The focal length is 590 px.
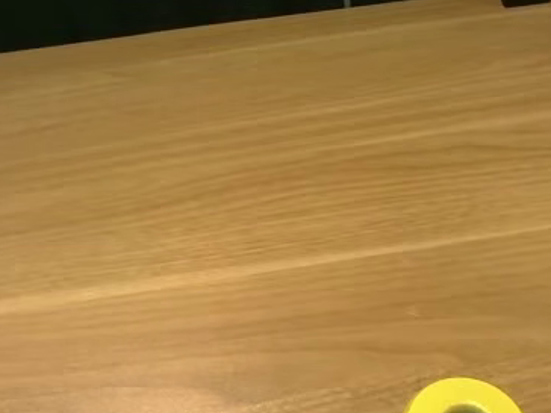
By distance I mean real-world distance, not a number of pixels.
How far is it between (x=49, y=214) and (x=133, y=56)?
0.226m

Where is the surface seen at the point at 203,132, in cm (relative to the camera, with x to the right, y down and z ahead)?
(-5.0, -5.2, 43.1)

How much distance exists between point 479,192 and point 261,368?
0.169m

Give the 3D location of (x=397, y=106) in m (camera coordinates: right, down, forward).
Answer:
(0.088, -0.071, 0.430)

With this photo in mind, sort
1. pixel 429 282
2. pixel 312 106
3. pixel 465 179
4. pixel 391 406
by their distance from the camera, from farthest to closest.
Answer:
pixel 312 106, pixel 465 179, pixel 429 282, pixel 391 406

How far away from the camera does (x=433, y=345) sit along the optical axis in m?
0.257

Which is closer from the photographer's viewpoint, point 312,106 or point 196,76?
point 312,106

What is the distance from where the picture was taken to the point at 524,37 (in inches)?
19.75

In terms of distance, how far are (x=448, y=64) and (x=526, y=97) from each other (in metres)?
0.076

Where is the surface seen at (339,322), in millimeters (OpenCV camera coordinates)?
(30, 55, 274)

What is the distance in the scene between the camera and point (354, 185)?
36.1 cm

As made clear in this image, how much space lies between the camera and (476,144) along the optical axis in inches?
14.98

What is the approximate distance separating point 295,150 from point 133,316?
0.162 metres

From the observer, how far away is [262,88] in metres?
0.476

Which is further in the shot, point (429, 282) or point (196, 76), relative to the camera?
point (196, 76)

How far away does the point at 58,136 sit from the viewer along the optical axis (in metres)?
0.448

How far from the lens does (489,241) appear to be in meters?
0.306

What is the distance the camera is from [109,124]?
45.5 centimetres

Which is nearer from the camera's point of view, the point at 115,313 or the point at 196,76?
the point at 115,313

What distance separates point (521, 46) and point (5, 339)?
0.434 metres

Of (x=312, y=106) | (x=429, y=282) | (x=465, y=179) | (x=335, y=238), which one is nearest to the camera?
(x=429, y=282)

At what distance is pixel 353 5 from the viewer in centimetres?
61.0

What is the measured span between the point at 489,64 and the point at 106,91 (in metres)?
0.307
